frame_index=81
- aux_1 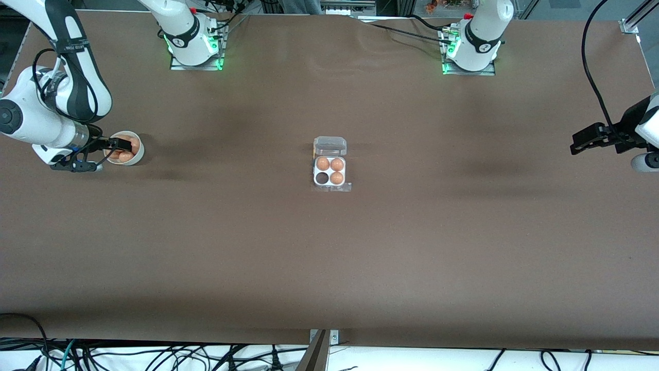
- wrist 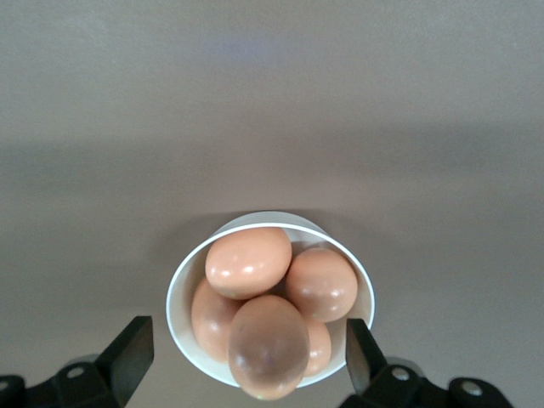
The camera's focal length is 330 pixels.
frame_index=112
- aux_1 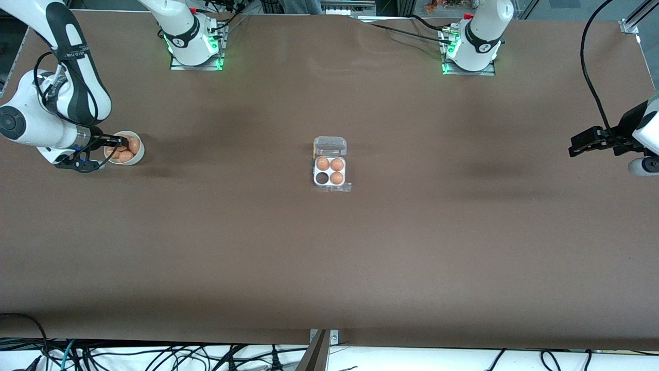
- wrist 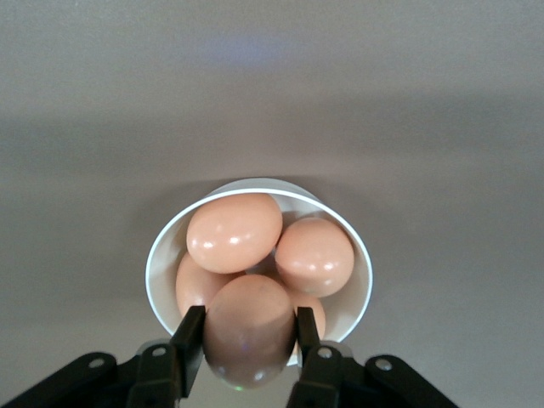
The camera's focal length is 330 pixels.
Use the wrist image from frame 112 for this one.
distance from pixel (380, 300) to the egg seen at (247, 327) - 5 inches
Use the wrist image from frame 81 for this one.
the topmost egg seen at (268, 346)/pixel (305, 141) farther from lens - Pixel (305, 141)
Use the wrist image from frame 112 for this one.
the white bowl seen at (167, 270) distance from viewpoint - 7 inches
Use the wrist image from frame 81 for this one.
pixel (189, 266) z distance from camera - 7 inches
